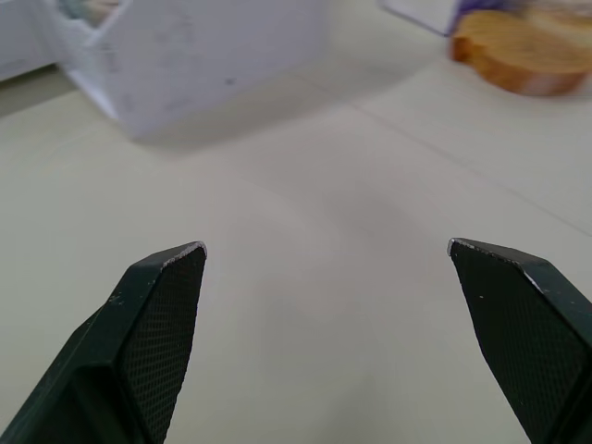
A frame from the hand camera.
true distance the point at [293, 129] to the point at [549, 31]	0.28 m.
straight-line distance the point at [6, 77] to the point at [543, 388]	0.39 m.
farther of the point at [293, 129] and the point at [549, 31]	The point at [549, 31].
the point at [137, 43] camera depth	0.22 m.
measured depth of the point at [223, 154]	0.27 m.
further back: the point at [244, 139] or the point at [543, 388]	The point at [244, 139].
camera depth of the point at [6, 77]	0.29 m.
